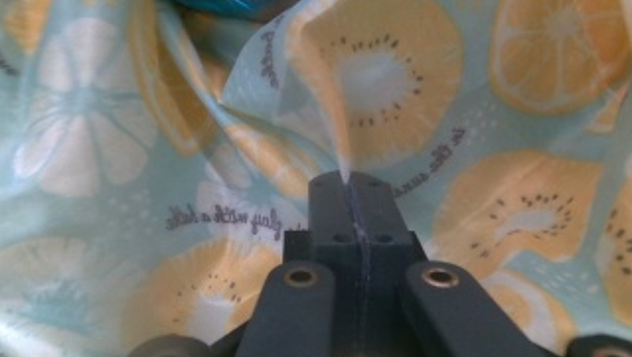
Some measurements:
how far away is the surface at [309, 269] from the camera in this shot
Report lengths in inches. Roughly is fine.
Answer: 3 inches
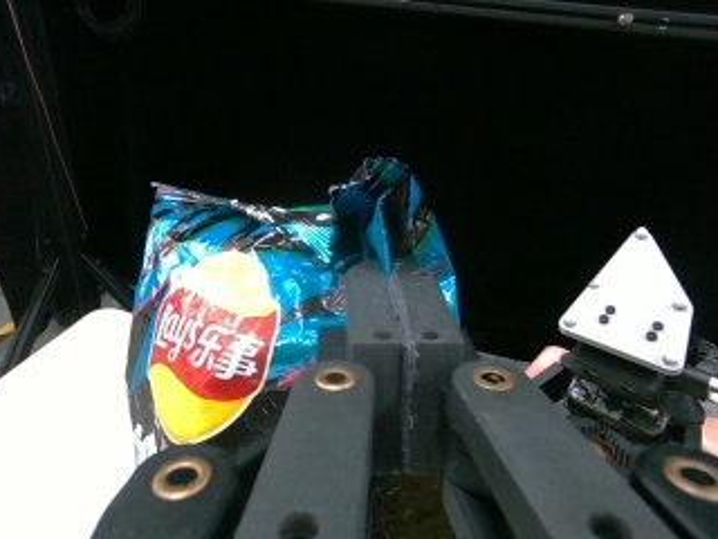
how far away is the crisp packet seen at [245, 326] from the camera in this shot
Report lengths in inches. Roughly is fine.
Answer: 5 inches
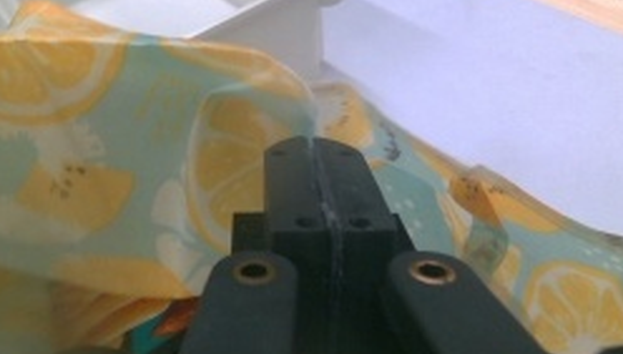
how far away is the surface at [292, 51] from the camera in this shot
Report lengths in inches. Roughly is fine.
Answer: 13 inches
